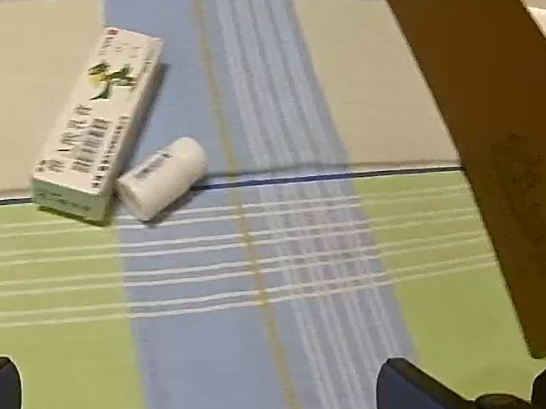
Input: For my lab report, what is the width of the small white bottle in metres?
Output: 0.028
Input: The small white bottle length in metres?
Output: 0.053
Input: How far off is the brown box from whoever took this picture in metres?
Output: 0.341
